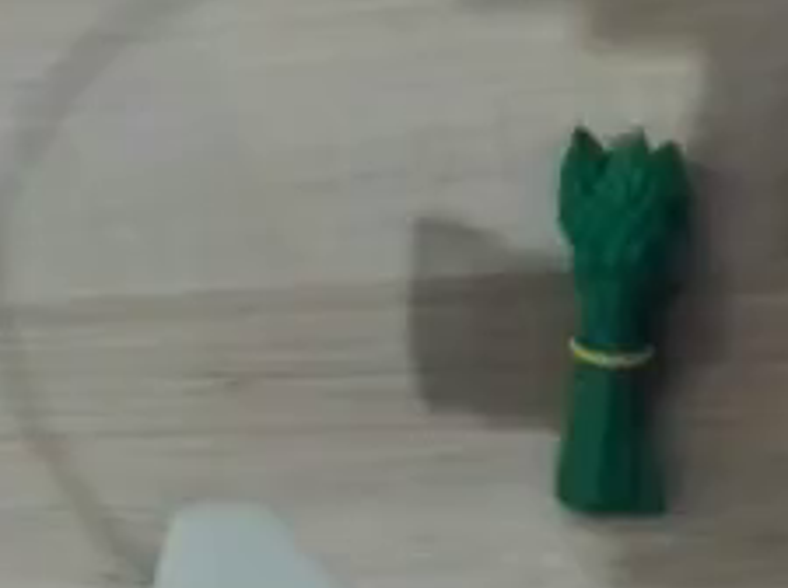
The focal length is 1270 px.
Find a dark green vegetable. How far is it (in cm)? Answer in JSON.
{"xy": [618, 323], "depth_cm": 32.6}
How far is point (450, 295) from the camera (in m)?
0.348
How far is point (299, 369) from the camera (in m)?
0.354
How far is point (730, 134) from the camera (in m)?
0.337
